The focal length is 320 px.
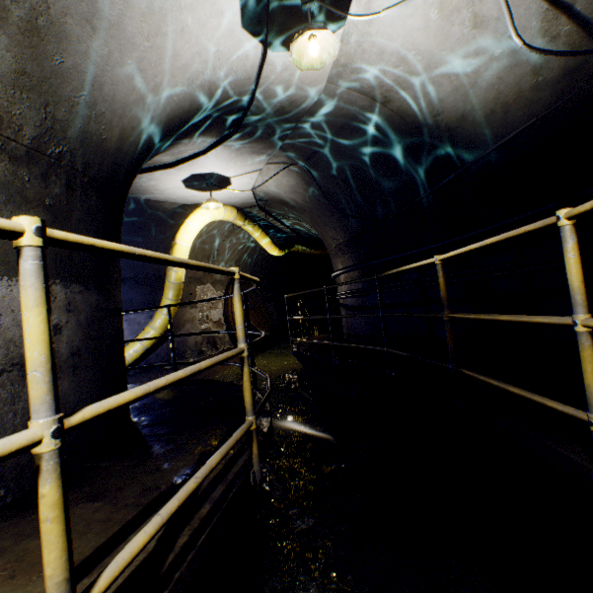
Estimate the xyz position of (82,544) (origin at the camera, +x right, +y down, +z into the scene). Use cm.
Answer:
(-97, 112, 143)

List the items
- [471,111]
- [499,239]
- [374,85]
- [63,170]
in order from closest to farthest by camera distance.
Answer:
[499,239], [63,170], [471,111], [374,85]

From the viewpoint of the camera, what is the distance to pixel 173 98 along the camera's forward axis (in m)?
3.29

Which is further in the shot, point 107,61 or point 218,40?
point 218,40

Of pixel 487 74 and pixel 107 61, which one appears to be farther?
pixel 487 74

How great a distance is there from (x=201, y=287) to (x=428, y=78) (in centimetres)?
834

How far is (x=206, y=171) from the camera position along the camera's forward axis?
19.8ft

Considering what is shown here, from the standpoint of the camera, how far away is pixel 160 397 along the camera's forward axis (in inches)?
161

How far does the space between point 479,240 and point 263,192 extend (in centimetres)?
507

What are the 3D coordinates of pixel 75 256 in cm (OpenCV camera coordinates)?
(-176, -33, 249)

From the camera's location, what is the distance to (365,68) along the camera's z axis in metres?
3.83

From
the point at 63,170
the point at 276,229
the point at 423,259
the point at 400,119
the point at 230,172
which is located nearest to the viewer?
the point at 63,170

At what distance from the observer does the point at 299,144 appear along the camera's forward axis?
553 centimetres

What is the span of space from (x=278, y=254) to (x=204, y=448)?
30.9ft

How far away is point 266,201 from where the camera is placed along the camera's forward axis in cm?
832

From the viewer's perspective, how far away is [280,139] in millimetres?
5242

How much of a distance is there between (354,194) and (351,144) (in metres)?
1.02

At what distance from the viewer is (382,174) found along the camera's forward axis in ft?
17.1

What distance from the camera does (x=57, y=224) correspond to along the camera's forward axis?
7.65ft

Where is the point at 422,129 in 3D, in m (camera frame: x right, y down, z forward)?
(1.68, -2.24, 4.23)

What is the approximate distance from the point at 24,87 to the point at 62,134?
342mm

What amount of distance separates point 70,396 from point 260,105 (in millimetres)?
4075

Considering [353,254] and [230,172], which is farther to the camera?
[353,254]
